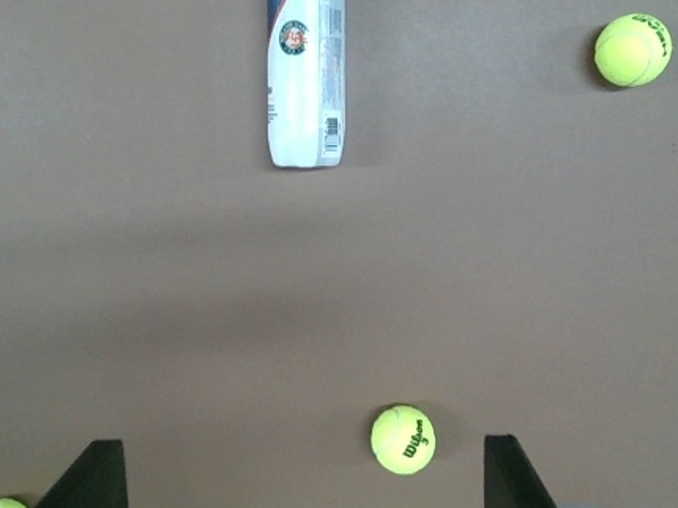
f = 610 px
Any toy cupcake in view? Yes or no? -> no
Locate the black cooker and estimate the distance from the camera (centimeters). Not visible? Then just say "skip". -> skip
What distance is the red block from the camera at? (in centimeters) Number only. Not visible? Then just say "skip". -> skip
